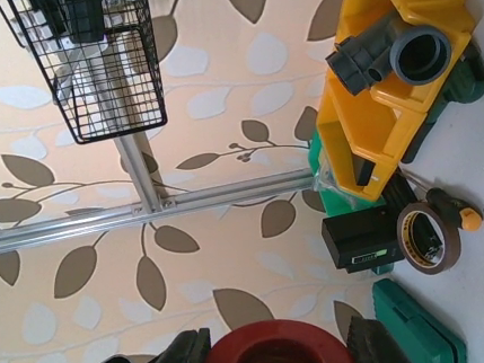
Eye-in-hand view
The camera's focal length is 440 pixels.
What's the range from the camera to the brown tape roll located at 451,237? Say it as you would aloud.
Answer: Fifty-six centimetres
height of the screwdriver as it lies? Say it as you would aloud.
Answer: Three centimetres
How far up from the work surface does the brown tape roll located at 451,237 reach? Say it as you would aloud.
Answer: Four centimetres
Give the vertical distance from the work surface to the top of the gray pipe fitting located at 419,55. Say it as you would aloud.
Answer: Twelve centimetres
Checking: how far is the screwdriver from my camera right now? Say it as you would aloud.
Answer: Fifty-one centimetres
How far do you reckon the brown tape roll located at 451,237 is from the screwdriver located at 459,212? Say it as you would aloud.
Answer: Six centimetres
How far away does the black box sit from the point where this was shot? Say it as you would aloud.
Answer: Sixty-nine centimetres
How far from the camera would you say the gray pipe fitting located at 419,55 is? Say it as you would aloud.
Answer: Forty-five centimetres
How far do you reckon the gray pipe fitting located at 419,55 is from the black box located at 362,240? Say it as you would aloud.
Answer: Thirty-two centimetres
